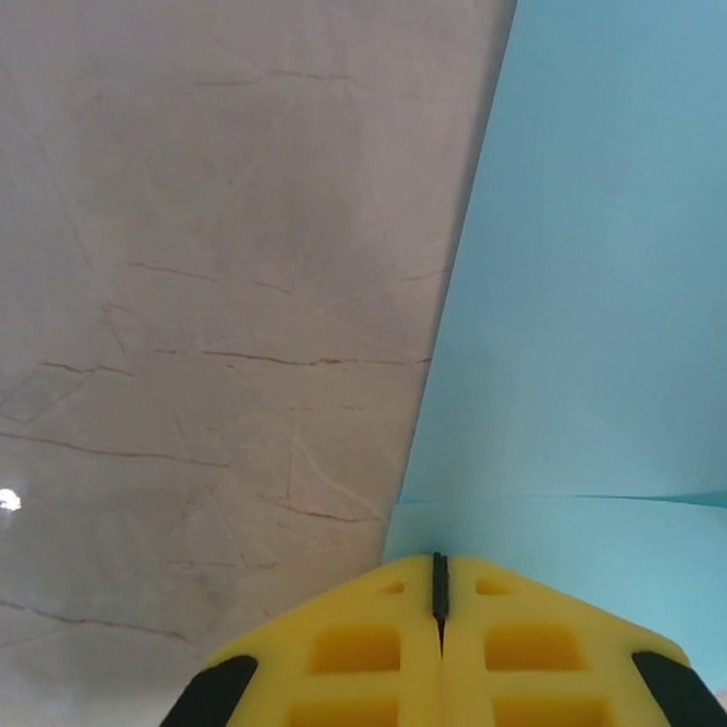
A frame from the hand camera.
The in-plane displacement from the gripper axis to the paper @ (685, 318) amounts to 4 cm right and 4 cm up.
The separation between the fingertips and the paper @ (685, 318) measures 6 cm.
